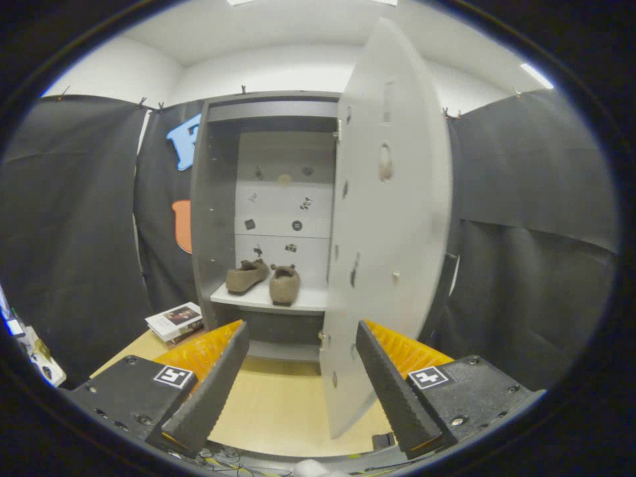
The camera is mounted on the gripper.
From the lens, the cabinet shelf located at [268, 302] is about fifty-four centimetres away.
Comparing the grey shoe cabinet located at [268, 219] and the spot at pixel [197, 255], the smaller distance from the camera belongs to the spot at pixel [197, 255].
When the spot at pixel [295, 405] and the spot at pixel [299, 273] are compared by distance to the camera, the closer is the spot at pixel [295, 405].
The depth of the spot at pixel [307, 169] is seventy-six centimetres.
